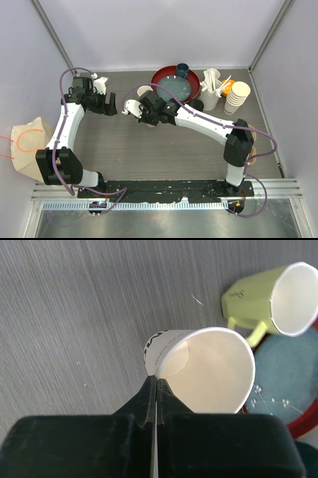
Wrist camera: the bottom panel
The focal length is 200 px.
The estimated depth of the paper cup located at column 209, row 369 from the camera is 20.2 cm.
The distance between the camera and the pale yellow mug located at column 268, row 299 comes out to 21.4 cm.
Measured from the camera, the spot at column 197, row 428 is 3.3 cm away.
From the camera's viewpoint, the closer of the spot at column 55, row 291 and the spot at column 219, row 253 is the spot at column 55, row 291.
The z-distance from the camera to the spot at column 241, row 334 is 34.8 cm.
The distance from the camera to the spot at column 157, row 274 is 27.8 cm.
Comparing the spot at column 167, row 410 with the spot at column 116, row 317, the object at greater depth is the spot at column 116, row 317.
